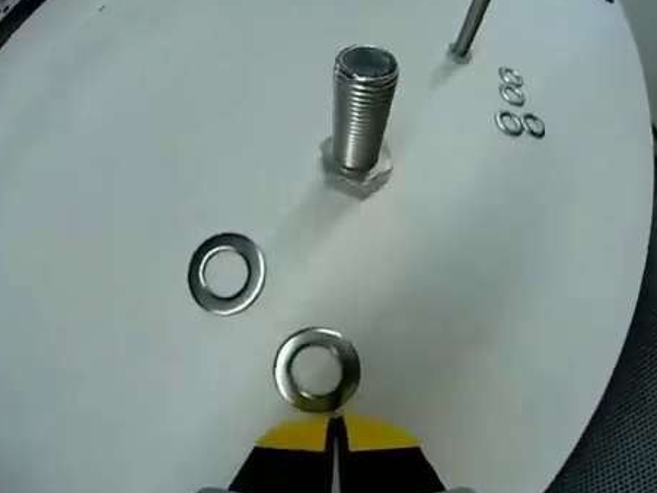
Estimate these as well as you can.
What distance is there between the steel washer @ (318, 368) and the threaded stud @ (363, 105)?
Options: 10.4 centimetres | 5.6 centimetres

10.4 centimetres

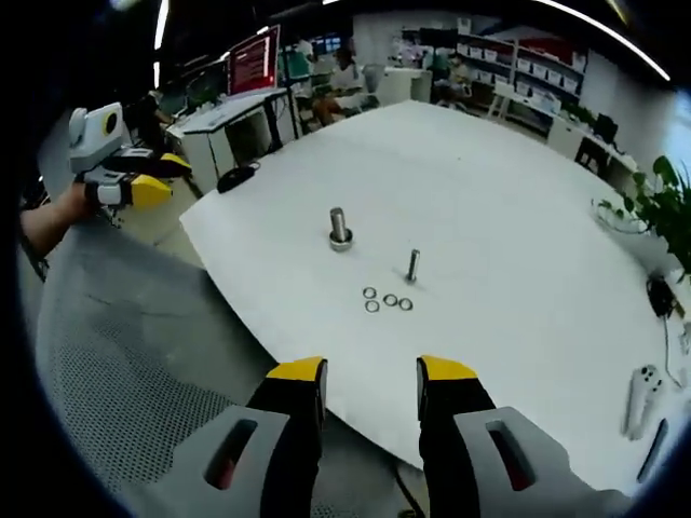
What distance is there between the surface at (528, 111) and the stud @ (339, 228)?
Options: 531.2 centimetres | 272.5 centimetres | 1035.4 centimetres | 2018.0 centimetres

531.2 centimetres

